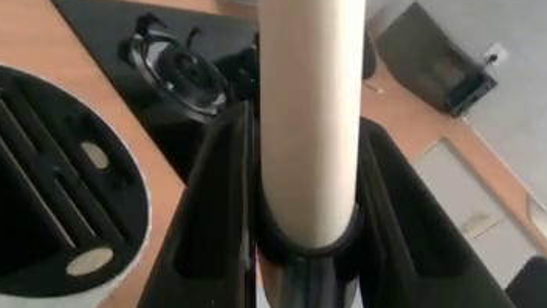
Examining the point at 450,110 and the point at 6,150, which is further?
the point at 450,110

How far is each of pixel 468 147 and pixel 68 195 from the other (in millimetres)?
1861

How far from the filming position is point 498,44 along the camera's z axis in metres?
2.161

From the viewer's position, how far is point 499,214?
1.684 meters

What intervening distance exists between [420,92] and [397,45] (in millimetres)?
205

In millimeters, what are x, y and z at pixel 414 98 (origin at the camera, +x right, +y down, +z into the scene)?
(541, -214, 1933)

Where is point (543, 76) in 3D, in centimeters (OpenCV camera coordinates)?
(110.9, -31.9, 207.2)

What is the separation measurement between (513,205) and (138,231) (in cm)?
172.6

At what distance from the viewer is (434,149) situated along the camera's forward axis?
1.747 metres

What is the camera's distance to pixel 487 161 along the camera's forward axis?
1.972m

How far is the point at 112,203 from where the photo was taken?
0.879 feet

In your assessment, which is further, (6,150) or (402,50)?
(402,50)

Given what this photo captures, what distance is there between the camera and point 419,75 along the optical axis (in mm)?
1913

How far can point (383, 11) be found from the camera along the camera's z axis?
6.807 ft

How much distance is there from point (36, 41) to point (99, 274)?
1.685 feet

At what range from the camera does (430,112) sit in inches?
77.18

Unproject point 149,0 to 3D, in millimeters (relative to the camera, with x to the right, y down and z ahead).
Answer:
(-232, -288, 935)

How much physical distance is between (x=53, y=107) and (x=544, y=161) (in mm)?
2174

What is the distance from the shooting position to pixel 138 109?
0.696 metres

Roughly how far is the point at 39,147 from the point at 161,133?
0.450m
